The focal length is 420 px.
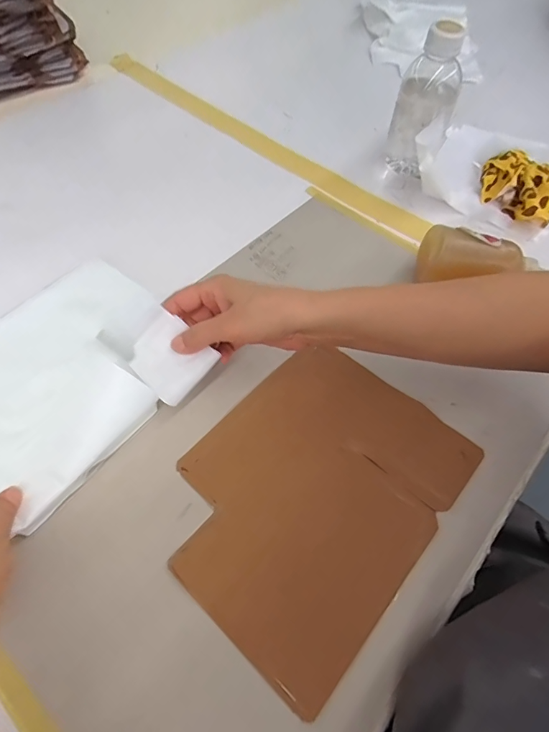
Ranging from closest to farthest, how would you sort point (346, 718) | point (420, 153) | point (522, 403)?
point (346, 718)
point (522, 403)
point (420, 153)

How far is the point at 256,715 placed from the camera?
29.6 centimetres

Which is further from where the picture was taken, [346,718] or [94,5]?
[94,5]

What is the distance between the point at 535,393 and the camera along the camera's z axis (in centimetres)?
38.4

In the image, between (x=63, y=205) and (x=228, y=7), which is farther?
(x=228, y=7)

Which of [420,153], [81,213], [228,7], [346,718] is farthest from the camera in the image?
[228,7]

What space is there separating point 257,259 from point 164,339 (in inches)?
6.95

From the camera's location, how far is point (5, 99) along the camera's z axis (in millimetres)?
635

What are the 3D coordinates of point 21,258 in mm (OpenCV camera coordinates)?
(-315, -133, 516)

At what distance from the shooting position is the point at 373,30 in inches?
30.96

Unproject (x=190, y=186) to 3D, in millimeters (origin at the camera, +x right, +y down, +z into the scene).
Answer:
(-119, -255, 590)

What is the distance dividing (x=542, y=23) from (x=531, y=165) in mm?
787

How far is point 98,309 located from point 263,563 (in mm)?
285

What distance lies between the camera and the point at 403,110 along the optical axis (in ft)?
1.67

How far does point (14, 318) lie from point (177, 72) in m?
1.27

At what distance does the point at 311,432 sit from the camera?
364mm

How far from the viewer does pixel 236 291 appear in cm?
33.2

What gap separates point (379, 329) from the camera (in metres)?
0.32

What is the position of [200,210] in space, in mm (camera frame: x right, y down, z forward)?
(-105, -219, 585)

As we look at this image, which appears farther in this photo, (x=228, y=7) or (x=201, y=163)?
(x=228, y=7)

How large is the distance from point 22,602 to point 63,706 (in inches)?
2.81

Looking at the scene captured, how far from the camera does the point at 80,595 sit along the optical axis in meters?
0.31

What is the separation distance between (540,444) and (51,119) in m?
0.78
